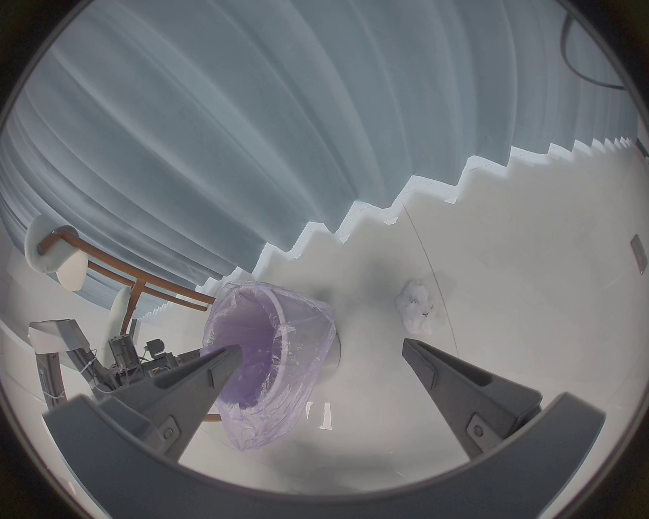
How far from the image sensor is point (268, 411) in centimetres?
17.4

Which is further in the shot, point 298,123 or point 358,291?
point 358,291

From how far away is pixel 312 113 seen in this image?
0.309 meters

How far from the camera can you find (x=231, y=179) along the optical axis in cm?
39.5

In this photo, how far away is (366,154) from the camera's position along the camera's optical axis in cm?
34.7

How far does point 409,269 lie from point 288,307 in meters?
0.297

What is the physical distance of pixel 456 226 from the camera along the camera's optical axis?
361 millimetres

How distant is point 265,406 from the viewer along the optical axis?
173mm

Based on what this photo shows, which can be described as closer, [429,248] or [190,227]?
[429,248]

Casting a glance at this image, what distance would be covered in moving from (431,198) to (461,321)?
1.095 ft

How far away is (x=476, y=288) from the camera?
28.9cm

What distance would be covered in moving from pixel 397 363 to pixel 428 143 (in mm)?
518

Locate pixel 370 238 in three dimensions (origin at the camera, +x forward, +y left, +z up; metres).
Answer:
(0.481, -0.134, 0.061)

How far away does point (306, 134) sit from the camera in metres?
0.340

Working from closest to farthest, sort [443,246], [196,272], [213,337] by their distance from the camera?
[213,337] < [443,246] < [196,272]

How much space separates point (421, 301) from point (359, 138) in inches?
13.53

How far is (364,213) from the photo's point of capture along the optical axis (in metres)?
0.531

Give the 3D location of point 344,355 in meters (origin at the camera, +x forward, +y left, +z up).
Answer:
(0.387, -0.051, -0.228)

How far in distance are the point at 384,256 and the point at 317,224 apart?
280mm

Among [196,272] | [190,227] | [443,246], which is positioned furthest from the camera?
[196,272]

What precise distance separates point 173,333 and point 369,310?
123.2cm

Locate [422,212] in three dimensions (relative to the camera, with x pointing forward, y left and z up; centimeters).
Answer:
(42.9, -26.9, 13.1)

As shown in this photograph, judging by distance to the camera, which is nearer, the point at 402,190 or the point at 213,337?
the point at 213,337
